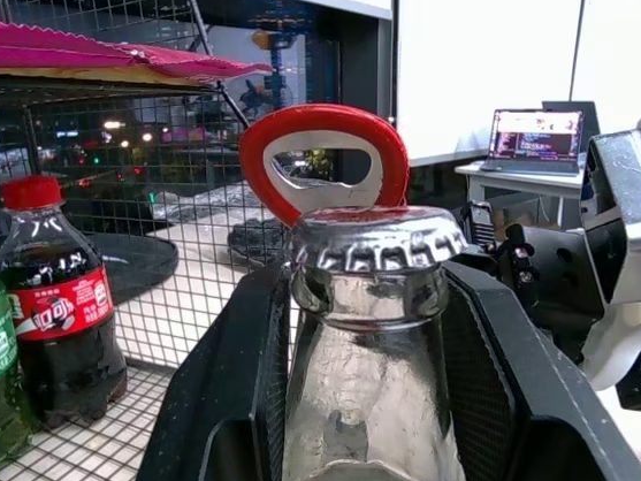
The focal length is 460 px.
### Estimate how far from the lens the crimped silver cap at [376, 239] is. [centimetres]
7.1 centimetres

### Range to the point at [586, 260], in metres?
0.156 metres

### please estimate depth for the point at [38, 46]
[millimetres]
131 millimetres

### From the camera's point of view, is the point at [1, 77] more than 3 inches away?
Yes

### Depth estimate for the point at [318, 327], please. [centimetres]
7.6 centimetres

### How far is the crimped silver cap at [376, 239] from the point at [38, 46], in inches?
4.8 inches

